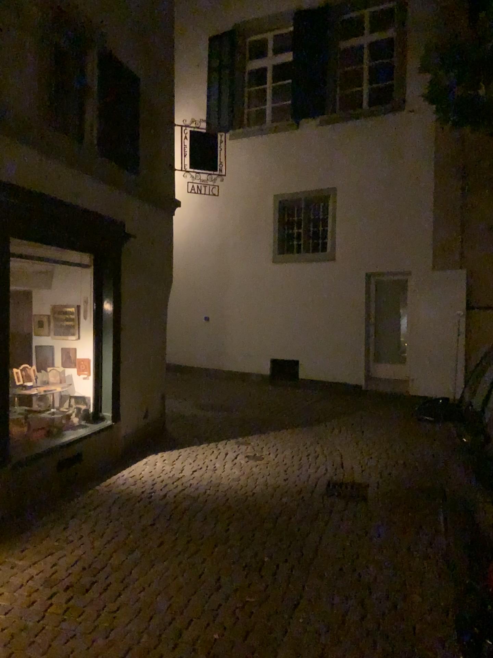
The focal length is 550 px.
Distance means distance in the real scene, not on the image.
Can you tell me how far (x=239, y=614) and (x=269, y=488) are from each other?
1.91m

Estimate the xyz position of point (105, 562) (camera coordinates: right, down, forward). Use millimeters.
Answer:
(-864, 1485, 3373)

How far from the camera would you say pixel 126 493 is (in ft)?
14.7

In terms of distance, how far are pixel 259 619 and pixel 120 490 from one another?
2027 millimetres

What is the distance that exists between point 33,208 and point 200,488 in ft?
8.71

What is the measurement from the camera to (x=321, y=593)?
3137 millimetres

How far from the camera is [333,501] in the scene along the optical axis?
4602 millimetres

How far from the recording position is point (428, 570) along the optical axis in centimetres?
340

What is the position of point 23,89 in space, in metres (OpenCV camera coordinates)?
(-1.63, -1.70, 4.02)

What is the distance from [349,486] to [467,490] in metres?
2.91

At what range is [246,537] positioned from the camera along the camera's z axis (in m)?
3.87

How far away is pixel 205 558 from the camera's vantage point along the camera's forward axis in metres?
3.52

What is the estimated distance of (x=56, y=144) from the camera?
14.7 feet

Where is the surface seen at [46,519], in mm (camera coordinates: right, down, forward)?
(-1439, 1425, 3953)

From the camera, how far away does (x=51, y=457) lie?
14.9 feet

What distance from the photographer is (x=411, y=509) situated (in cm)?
442
